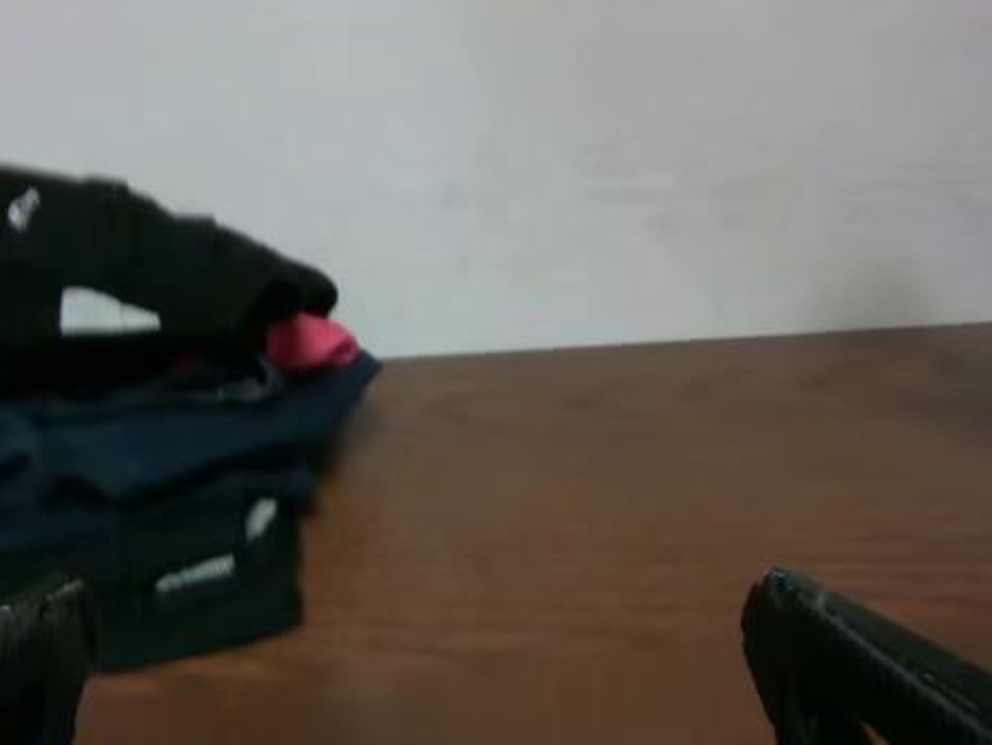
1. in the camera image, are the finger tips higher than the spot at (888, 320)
No
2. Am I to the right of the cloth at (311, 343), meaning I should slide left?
Yes
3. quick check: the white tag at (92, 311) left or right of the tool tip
Left
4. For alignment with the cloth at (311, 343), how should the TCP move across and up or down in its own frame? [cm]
6.9 centimetres to the left, 10.4 centimetres down
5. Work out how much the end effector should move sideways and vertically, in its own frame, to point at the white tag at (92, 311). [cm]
16.9 centimetres to the left, 5.9 centimetres down
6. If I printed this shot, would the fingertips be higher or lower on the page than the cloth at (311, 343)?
Lower
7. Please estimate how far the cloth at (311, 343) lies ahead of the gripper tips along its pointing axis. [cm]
~31.6 centimetres
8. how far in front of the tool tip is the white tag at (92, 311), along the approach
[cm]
~25.7 centimetres
